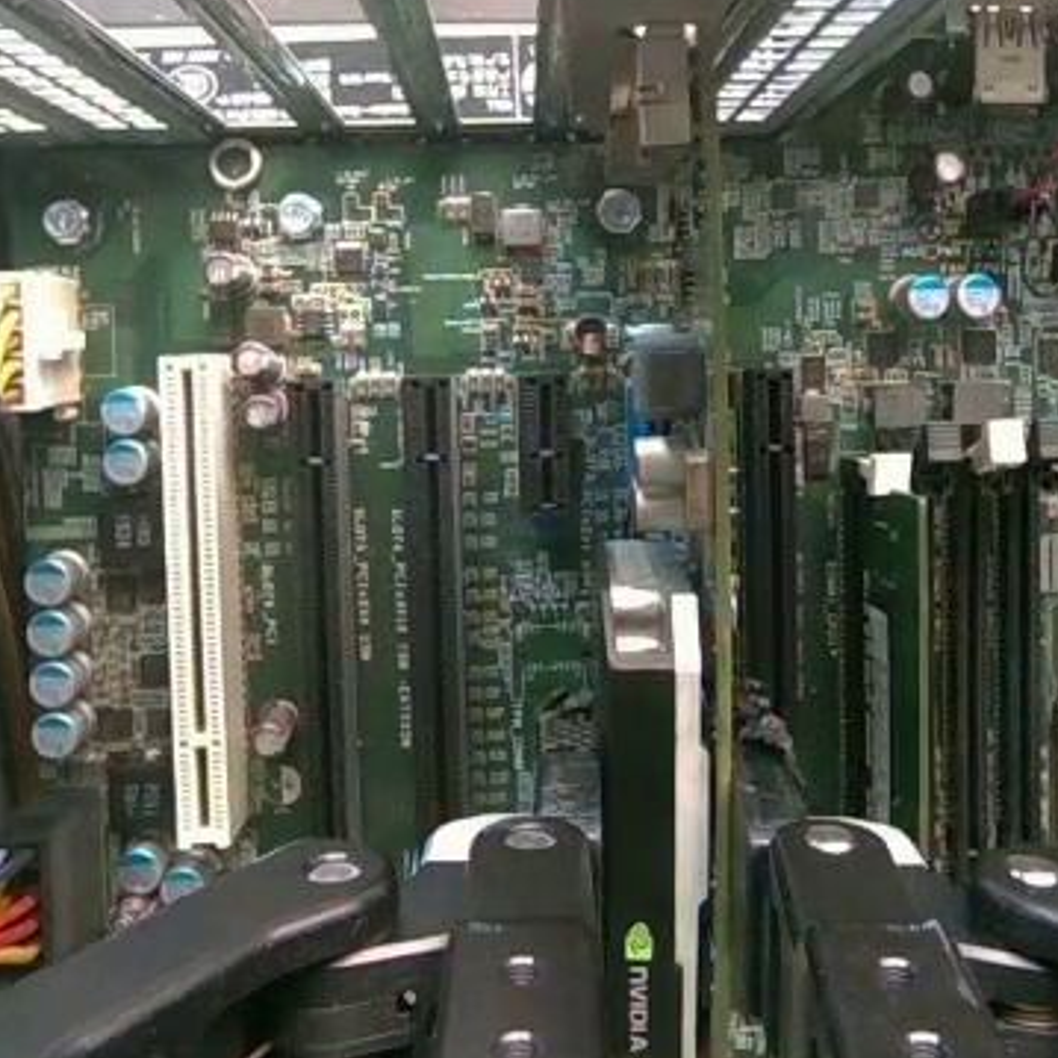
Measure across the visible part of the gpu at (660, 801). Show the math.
True size ≈ 1.1 cm
Opposite edges: (602, 801), (705, 801)
Size in the image = 705 − 602 = 103 px
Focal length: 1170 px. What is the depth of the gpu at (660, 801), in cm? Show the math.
Depth = focal length × true size ÷ size in the image = 1170 × 1.1 ÷ 103 = 12.5 cm
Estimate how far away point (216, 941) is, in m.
0.086
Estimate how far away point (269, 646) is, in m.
0.213
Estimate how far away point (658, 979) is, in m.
0.125
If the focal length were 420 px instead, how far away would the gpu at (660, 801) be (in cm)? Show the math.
Depth = focal length × true size ÷ size in the image = 420 × 1.1 ÷ 103 = 4.5 cm
